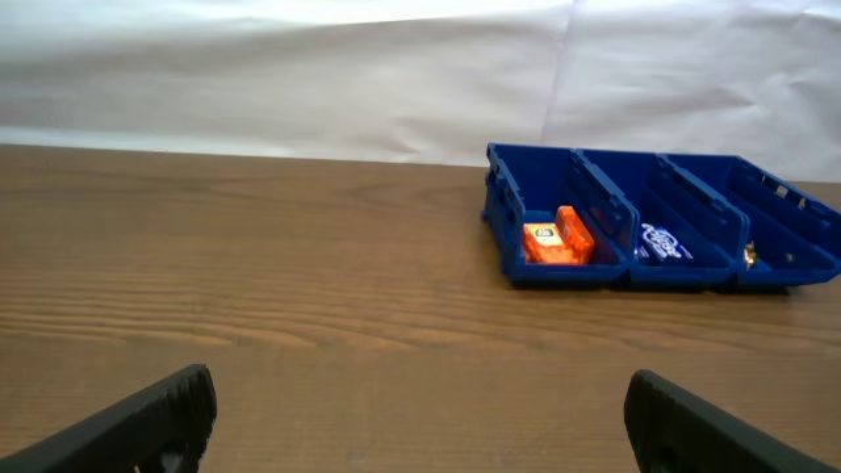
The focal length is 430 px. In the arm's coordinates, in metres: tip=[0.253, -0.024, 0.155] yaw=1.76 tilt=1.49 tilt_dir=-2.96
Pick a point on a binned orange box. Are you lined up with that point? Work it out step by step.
Binned orange box: pixel (576, 237)
Spot straight below the gripper: below the picture
Error right in the picture ≈ 0.145 m
Error up in the picture ≈ 0.284 m
Picture right, in the arm's axes = (cos(yaw), sin(yaw)) = (cos(1.76), sin(1.76)) = (-0.188, 0.982)
Picture up, in the arm's axes = (-sin(yaw), cos(yaw)) = (-0.982, -0.188)
Move = error right × picture right + error up × picture up = 0.145 × (-0.188, 0.982) + 0.284 × (-0.982, -0.188) = (-0.306, 0.089) m
Goal = tip + move = (0.253, -0.024) + (-0.306, 0.089) = (-0.053, 0.065) m
Distance to move = √((-0.306)² + 0.089²) = 0.319 m
Lined up (within 0.02 m)? 0.319 ≥ 0.02, so no
